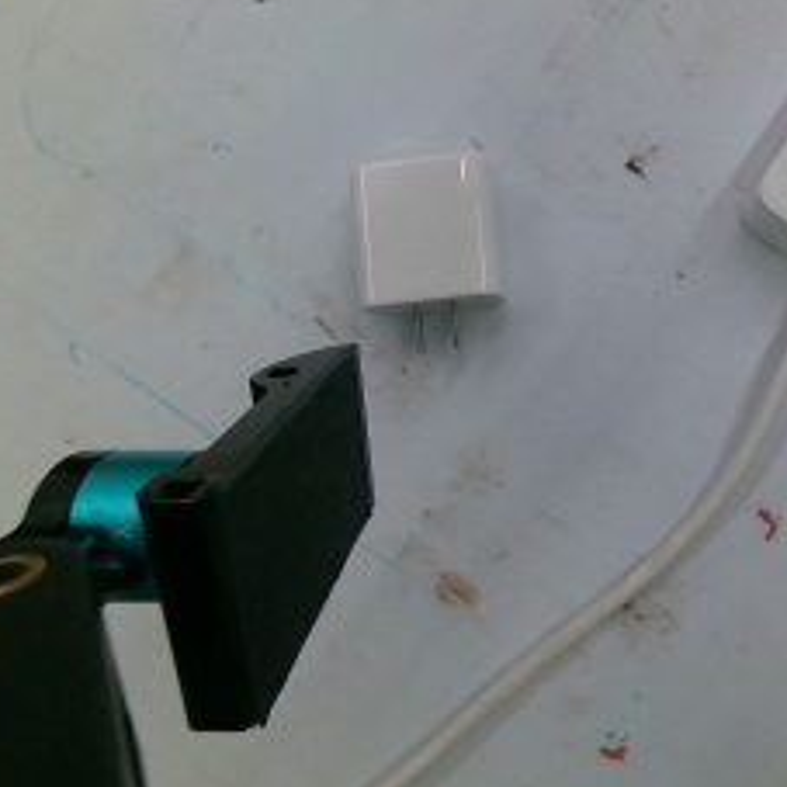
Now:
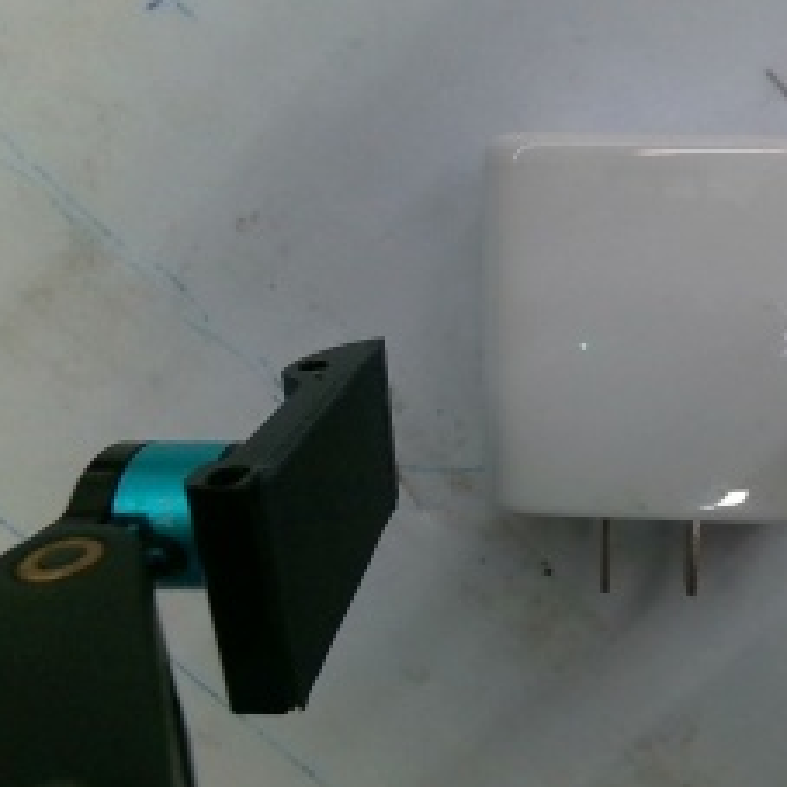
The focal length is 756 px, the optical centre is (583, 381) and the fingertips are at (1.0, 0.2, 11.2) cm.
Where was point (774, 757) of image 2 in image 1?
[527, 452]
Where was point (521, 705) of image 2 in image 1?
[400, 443]
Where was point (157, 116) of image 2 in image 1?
[215, 190]
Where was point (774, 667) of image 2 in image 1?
[519, 403]
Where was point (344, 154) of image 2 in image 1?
[297, 195]
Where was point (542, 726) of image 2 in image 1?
[412, 453]
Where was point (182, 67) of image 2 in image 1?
[225, 169]
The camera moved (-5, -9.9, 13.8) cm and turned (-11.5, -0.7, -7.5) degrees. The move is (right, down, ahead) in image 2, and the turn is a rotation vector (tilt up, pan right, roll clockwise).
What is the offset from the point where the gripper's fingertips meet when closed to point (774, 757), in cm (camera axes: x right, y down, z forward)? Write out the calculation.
Match in image 1: (527, 452)
Lens distortion: small
Corrected for the turn = (527, 452) rotated by (11.5, 0.7, 7.5) degrees = (537, 293)
Disparity in y = 293 - 757 = -464 px
Pixels from centre = 293 - 381 = -88 px
Depth = (focal length × move down - pixels from centre × move ahead) / disparity = (756 × (-9.9) - (-88) × 13.8) / (-464) = (-7484.4 - (-1214.4)) / (-464) = -6270 / (-464) = 13.5 cm
Right of the camera = (x - centre x) × depth / focal length = (774 - 583) × 13.5 / 756 = 3.4 cm
Down from the camera = (y - centre y) × depth / focal length = (757 - 381) × 13.5 / 756 = 6.7 cm
From the fingertips = (right, down, depth) - fingertips = (3.4, 6.7, 13.5) - (1.0, 0.2, 11.2) = (2.4, 6.5, 2.3) cm
Between the fingers? no
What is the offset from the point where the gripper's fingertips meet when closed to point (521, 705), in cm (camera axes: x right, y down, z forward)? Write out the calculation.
Match in image 1: (400, 443)
Lens distortion: small
Corrected for the turn = (400, 443) rotated by (11.5, 0.7, 7.5) degrees = (412, 267)
Disparity in y = 267 - 705 = -438 px
Pixels from centre = 267 - 381 = -114 px
Depth = (focal length × move down - pixels from centre × move ahead) / disparity = (756 × (-9.9) - (-114) × 13.8) / (-438) = (-7484.4 - (-1573.2)) / (-438) = -5911.2 / (-438) = 13.5 cm
Right of the camera = (x - centre x) × depth / focal length = (521 - 583) × 13.5 / 756 = -1.1 cm
Down from the camera = (y - centre y) × depth / focal length = (705 - 381) × 13.5 / 756 = 5.8 cm
From the fingertips = (right, down, depth) - fingertips = (-1.1, 5.8, 13.5) - (1.0, 0.2, 11.2) = (-2.1, 5.6, 2.3) cm
Between the fingers? no
